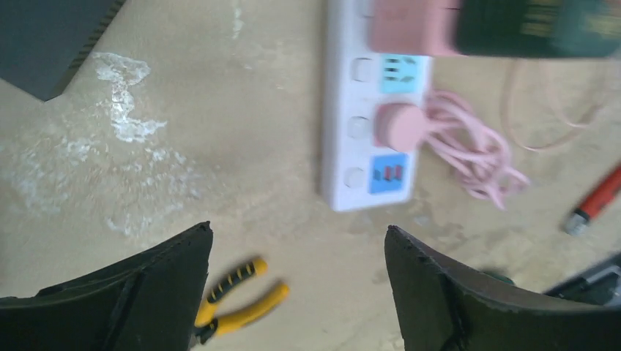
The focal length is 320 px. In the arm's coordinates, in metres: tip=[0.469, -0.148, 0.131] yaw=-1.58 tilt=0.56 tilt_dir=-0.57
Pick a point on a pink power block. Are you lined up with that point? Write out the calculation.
Pink power block: pixel (412, 23)
Going straight down, the gripper lands at: (257, 156)
Gap right in the picture: about 0.078 m
Gap up in the picture: about 0.094 m
Picture right, in the arm's axes = (cos(yaw), sin(yaw)) = (cos(-1.58), sin(-1.58)) = (-0.009, -1.000)
Picture up, in the arm's axes = (-sin(yaw), cos(yaw)) = (1.000, -0.009)
Move = gap right * picture right + gap up * picture up = 0.078 * (-0.009, -1.000) + 0.094 * (1.000, -0.009) = (0.093, -0.079) m
Goal = tip + move = (0.469, -0.148) + (0.093, -0.079) = (0.562, -0.227) m
Length of the move = sqrt(0.093^2 + (-0.079)^2) = 0.122 m
Lined up (within 0.02 m)? 0.122 >= 0.02, so no
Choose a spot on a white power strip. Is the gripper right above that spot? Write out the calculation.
White power strip: pixel (376, 82)
Going straight down, the gripper lands at: (257, 156)
Gap right in the picture: about 0.085 m
Gap up in the picture: about 0.058 m
Picture right, in the arm's axes = (cos(yaw), sin(yaw)) = (cos(-1.58), sin(-1.58)) = (-0.009, -1.000)
Picture up, in the arm's axes = (-sin(yaw), cos(yaw)) = (1.000, -0.009)
Move = gap right * picture right + gap up * picture up = 0.085 * (-0.009, -1.000) + 0.058 * (1.000, -0.009) = (0.057, -0.086) m
Goal = tip + move = (0.469, -0.148) + (0.057, -0.086) = (0.526, -0.234) m
Length of the move = sqrt(0.057^2 + (-0.086)^2) = 0.103 m
Lined up (within 0.02 m)? 0.103 >= 0.02, so no
